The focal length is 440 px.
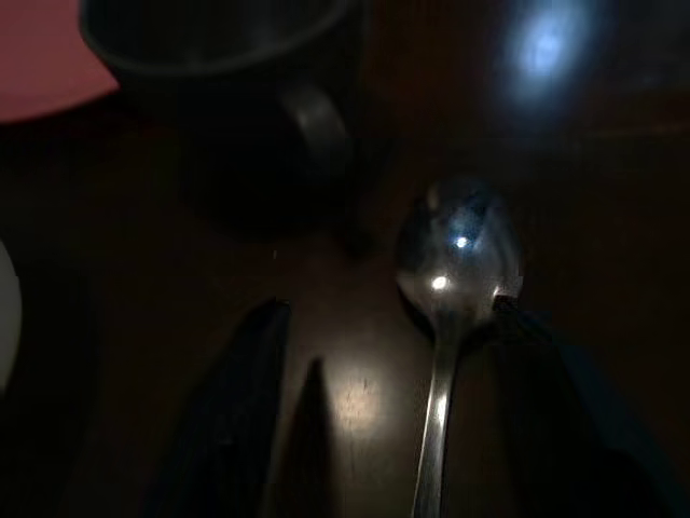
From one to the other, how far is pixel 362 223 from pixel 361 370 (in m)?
0.05

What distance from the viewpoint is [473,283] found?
0.12 m

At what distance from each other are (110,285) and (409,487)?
0.386ft

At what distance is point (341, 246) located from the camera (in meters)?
0.15

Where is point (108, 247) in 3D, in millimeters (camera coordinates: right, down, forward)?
(-88, -2, 163)

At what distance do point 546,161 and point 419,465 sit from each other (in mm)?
119

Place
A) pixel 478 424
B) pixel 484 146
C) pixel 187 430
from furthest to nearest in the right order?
pixel 484 146
pixel 478 424
pixel 187 430

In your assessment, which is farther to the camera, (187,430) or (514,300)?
(514,300)

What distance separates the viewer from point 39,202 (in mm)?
180

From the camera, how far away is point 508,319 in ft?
0.32

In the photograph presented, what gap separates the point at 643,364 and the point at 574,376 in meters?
0.07

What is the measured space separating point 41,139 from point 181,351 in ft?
0.44

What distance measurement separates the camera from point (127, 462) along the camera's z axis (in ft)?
0.40

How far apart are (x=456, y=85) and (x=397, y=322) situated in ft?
0.38

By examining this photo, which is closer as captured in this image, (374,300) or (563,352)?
(563,352)

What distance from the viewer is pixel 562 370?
0.08 metres

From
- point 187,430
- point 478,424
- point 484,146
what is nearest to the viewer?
point 187,430

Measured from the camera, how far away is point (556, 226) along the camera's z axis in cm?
15.1

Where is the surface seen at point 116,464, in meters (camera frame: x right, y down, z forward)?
(-0.064, 0.059, 0.122)

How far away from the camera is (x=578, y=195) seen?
0.16m

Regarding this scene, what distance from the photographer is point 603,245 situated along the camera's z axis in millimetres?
145

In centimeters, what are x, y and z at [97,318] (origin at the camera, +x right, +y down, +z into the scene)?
(-8.3, 2.2, 14.7)
